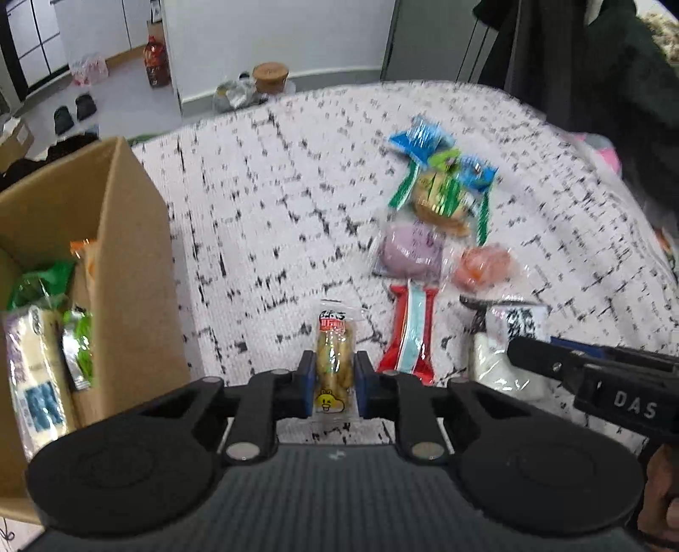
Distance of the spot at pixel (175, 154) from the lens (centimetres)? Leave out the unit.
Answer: 26.8
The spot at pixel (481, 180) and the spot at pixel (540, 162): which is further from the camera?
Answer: spot at pixel (540, 162)
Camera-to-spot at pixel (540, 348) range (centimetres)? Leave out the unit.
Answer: 13.6
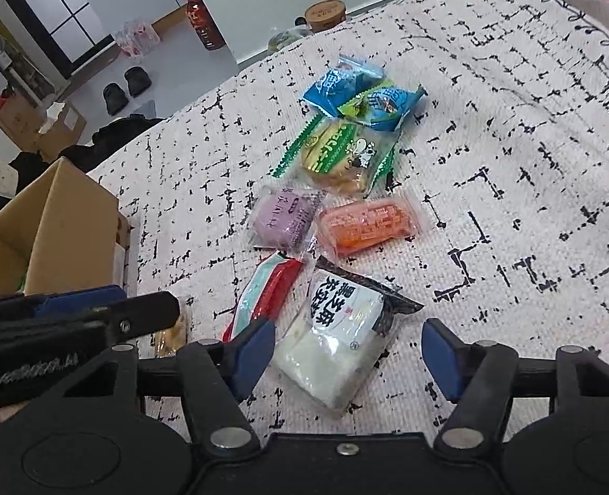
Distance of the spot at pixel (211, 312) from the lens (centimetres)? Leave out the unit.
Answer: 26.8
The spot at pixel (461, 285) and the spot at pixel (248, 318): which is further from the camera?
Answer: spot at pixel (248, 318)
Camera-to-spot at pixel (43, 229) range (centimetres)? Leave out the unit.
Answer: 25.6
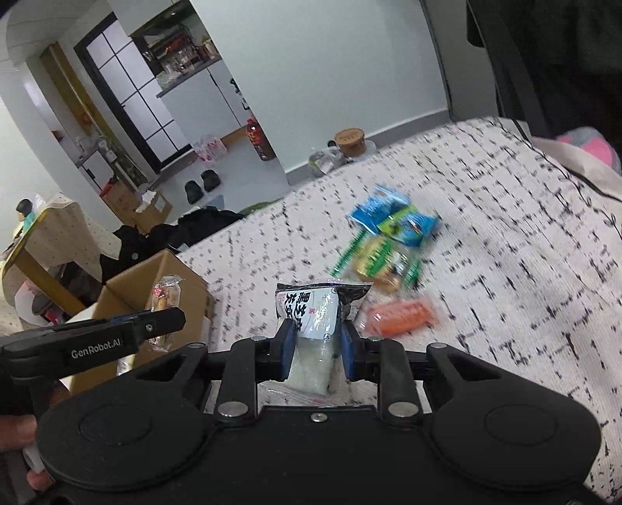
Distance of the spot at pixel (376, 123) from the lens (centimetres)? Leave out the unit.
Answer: 130.1
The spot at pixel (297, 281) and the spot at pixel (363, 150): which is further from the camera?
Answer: spot at pixel (363, 150)
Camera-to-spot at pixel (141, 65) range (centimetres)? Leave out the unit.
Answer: 201.1
